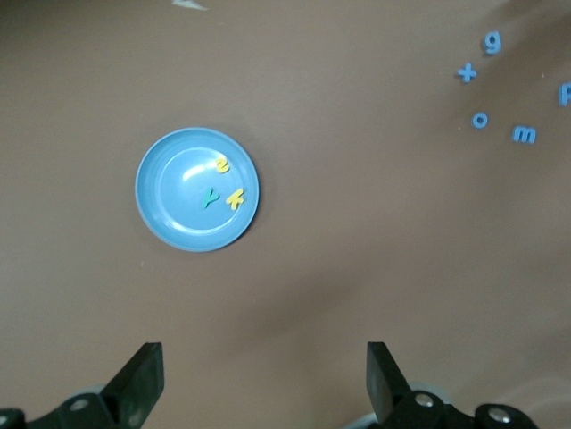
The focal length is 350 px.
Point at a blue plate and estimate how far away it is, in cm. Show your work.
Pixel: (169, 206)
Opposite edges: (135, 189), (260, 189)
Size in pixels = 260 - 135 = 125 px
Actual size ~ 20.1 cm
Depth = focal length * actual size / size in pixels = 350 * 20.1 / 125 = 56.3 cm
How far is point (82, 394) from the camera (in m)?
0.107
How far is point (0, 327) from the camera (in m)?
0.593
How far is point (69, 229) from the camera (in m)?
0.578
